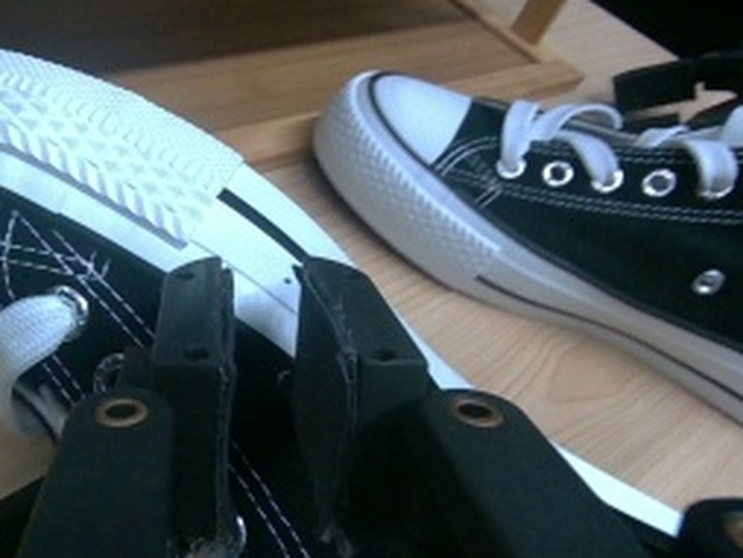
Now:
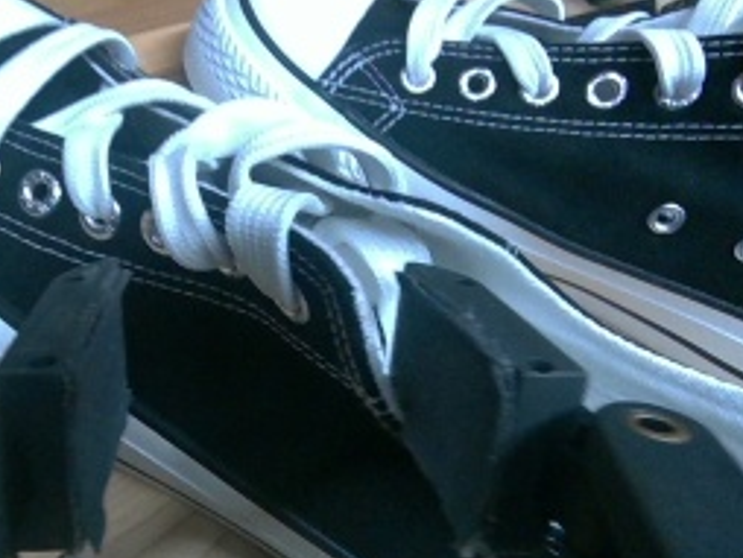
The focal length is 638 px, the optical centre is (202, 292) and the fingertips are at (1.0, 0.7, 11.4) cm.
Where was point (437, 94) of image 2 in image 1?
[526, 180]
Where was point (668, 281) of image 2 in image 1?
[710, 333]
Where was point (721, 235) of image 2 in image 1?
out of view
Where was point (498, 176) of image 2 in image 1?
[573, 244]
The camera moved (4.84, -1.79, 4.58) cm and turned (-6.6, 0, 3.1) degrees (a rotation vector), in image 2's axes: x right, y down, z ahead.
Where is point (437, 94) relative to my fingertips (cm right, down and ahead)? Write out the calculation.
Match in image 1: (526, 180)
Lens distortion: small
Corrected for the turn = (526, 180) rotated by (6.6, 0, -3.1) degrees = (527, 84)
Disparity in x = 527 − 437 = 90 px
Pixels from centre = 527 − 202 = 325 px
Depth = (focal length × move right − pixels from centre × move ahead) / disparity = (638 × 4.84 − 325 × 4.58) / 90 = (3087.92 − 1488.5) / 90 = 1599.42 / 90 = 17.8 cm
Right of the camera = (x − centre x) × depth / focal length = (437 − 202) × 17.8 / 638 = 6.6 cm
Down from the camera = (y − centre y) × depth / focal length = (94 − 292) × 17.8 / 638 = -5.5 cm
From the fingertips = (right, down, depth) − fingertips = (6.6, -5.5, 17.8) − (1.0, 0.7, 11.4) = (5.6, -6.2, 6.4) cm
Between the fingers? no
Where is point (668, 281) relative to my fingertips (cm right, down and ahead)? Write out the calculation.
Match in image 1: (710, 333)
Lens distortion: small
Corrected for the turn = (710, 333) rotated by (6.6, 0, -3.1) degrees = (710, 232)
Disparity in y = 232 − 281 = -49 px
Pixels from centre = 232 − 292 = -60 px
Depth = (focal length × move down − pixels from centre × move ahead) / disparity = (638 × (-1.79) − (-60) × 4.58) / (-49) = (-1142.02 − (-274.8)) / (-49) = -867.22 / (-49) = 17.7 cm
Right of the camera ≈ 13.1 cm
Down from the camera ≈ -0.3 cm
From the fingertips = (right, down, depth) − fingertips = (13.1, -0.3, 17.7) − (1.0, 0.7, 11.4) = (12.1, -1.0, 6.3) cm
Between the fingers? no
